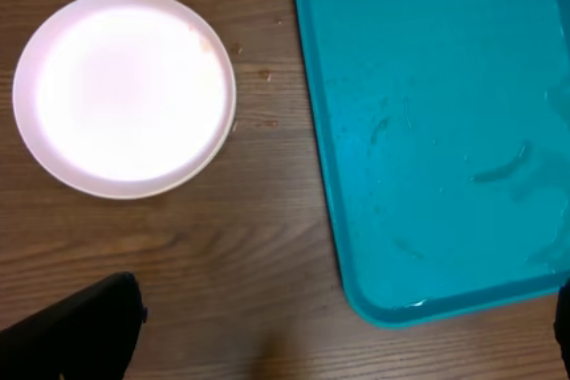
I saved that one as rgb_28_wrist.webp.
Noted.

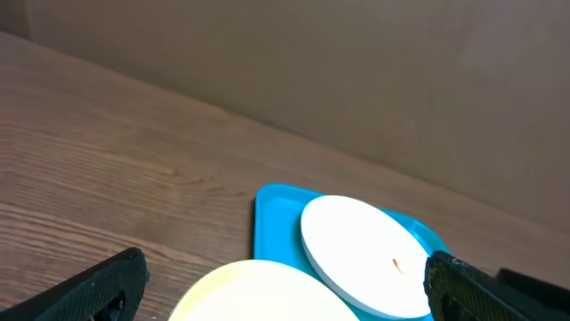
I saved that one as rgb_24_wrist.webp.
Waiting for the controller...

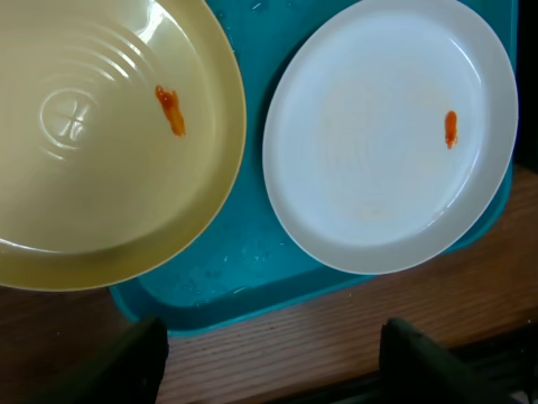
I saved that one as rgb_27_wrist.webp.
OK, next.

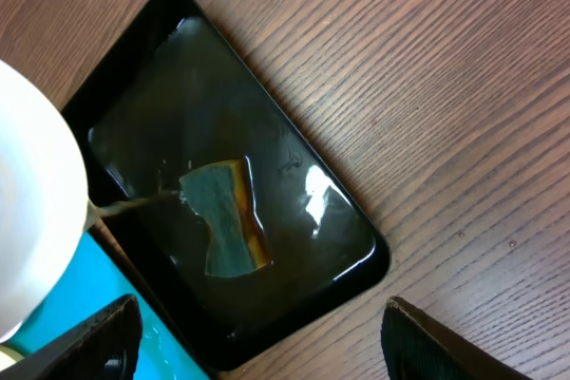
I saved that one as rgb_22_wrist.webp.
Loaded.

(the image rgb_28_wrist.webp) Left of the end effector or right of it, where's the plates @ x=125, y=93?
left
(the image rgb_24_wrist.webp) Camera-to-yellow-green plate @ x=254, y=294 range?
around 0.249 m
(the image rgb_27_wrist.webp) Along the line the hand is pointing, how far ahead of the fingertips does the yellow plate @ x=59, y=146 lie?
around 0.129 m
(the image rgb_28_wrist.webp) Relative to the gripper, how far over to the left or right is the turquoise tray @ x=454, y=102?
right 0.108 m
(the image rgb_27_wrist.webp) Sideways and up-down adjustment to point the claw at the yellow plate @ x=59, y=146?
left 0.122 m, then up 0.010 m
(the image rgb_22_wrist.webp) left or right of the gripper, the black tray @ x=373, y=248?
right
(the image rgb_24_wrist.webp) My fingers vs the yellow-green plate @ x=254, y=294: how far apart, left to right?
left 0.027 m
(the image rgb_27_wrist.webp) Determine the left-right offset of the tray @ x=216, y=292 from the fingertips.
left 0.042 m
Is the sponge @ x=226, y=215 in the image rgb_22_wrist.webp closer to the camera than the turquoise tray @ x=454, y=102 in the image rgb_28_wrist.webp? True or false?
true
